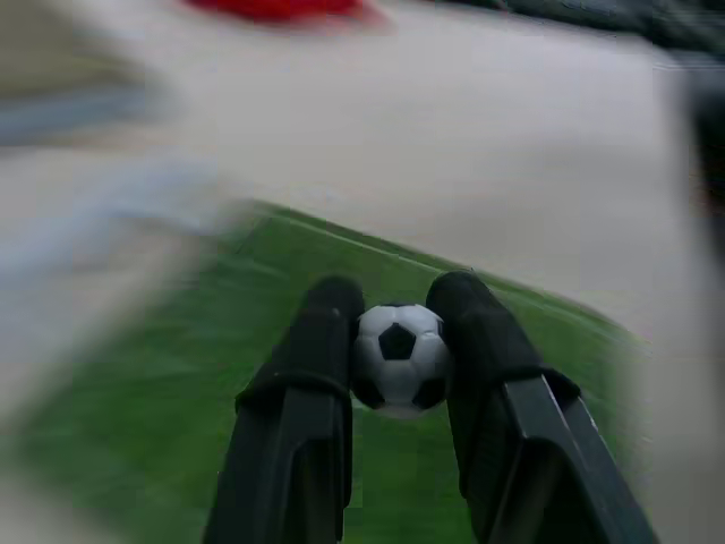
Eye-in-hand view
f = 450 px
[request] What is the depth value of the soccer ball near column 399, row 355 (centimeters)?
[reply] Roughly 7.7 cm.
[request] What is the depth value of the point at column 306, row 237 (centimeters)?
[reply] Roughly 28.5 cm.
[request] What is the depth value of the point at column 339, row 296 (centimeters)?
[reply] Roughly 8.8 cm.
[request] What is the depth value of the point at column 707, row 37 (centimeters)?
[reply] Roughly 83.3 cm.
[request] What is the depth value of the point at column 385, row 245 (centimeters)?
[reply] Roughly 28.4 cm.
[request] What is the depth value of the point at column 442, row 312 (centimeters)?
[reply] Roughly 8.6 cm.
